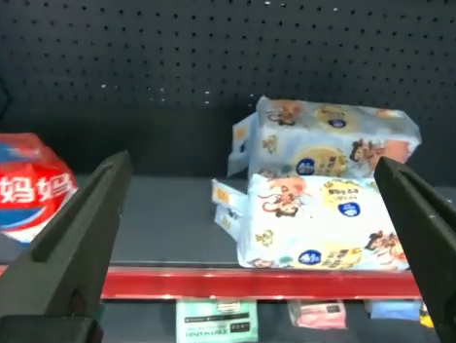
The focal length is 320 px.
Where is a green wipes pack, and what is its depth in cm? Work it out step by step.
Pixel: (216, 322)
Opposite edges: (176, 322), (257, 322)
Apparent span = 257 - 176 = 81 px
Actual span ≈ 16.2 cm
Depth = focal length × actual span / apparent span = 320 × 16.2 / 81 = 64.0 cm
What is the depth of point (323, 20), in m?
0.454
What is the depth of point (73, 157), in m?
0.449
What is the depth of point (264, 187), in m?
0.321
